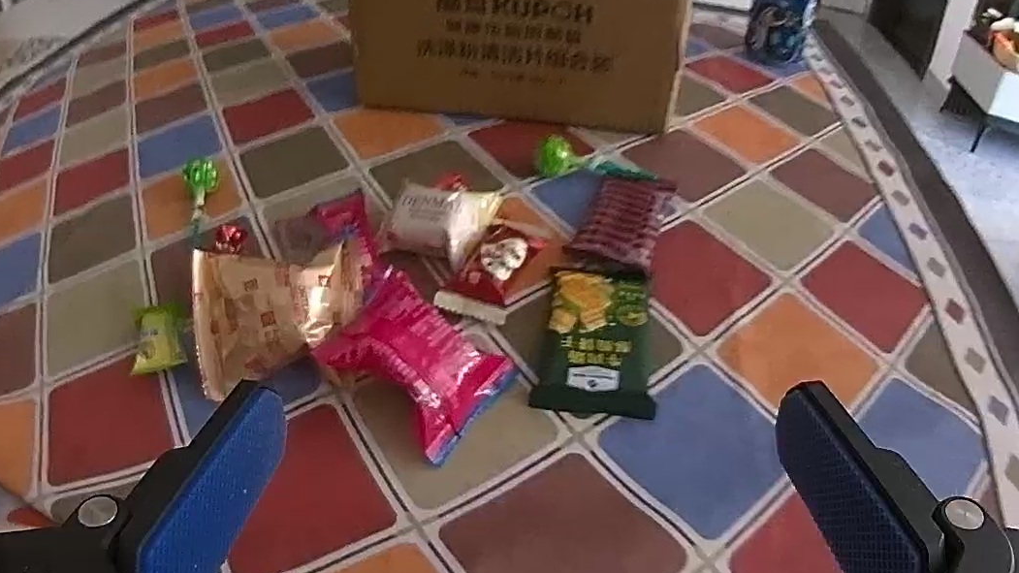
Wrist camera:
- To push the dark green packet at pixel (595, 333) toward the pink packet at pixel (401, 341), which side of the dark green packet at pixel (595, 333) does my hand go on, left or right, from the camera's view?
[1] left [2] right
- 2
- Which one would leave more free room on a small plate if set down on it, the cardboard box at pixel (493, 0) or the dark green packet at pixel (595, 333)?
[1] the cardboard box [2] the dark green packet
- 2
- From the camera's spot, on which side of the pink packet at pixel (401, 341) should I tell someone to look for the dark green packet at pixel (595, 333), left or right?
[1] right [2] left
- 1
